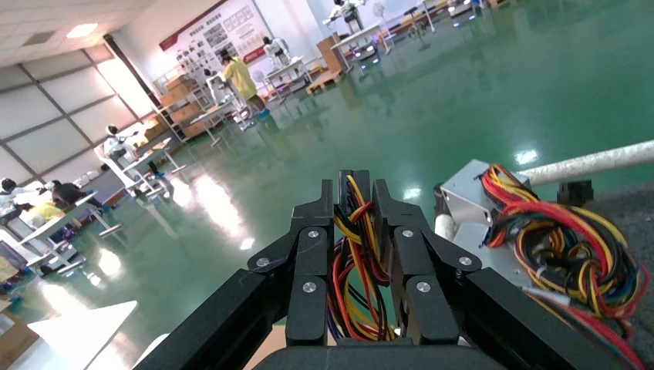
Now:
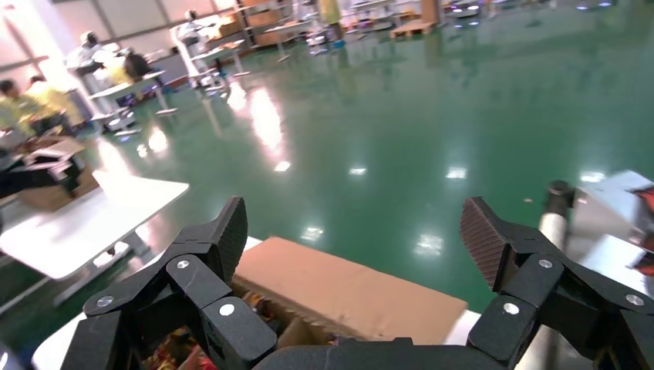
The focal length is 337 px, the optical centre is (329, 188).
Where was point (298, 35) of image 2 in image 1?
[224, 117]
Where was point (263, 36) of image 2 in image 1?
[190, 128]
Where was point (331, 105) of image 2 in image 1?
[271, 171]
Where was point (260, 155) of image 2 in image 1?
[220, 240]
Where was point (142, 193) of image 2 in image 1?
[88, 327]
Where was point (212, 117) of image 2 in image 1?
[160, 220]
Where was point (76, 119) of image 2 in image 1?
[8, 271]
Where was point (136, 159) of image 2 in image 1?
[87, 290]
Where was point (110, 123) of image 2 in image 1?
[50, 262]
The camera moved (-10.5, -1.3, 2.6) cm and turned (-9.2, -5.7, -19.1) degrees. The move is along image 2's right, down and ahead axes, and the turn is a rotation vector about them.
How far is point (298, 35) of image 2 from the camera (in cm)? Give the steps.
In image 1: (224, 117)
Lens distortion: small
With the camera's turn undone = (224, 117) rotated by (9.2, 5.7, 19.1) degrees = (293, 35)
Shift in x = 293 - 298 = -5 px, too small to triangulate
Depth by eye ≈ 714.3 cm
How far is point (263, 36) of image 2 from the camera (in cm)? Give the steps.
In image 1: (190, 128)
Lens distortion: small
With the camera's turn undone = (190, 128) rotated by (9.2, 5.7, 19.1) degrees = (258, 36)
Shift in x = 258 - 263 = -5 px, too small to triangulate
Depth by eye ≈ 728.5 cm
